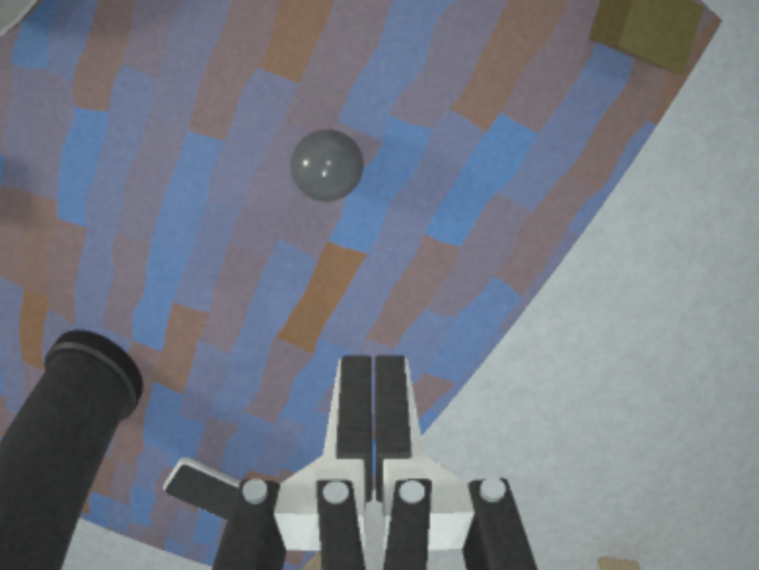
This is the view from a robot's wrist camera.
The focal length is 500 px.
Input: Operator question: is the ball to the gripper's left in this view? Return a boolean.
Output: True
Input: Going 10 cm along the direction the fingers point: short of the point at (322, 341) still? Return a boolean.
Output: True
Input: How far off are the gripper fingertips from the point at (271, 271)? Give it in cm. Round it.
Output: 21
